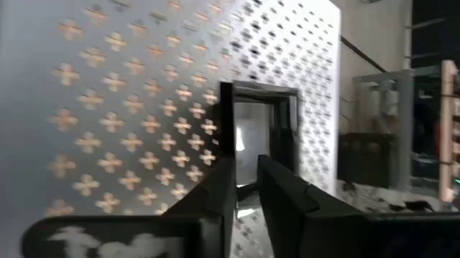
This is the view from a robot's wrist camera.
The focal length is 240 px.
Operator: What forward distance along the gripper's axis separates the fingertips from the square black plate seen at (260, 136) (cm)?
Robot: 3.7
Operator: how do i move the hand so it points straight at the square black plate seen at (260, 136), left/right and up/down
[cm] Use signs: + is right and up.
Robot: +0.9, +0.1
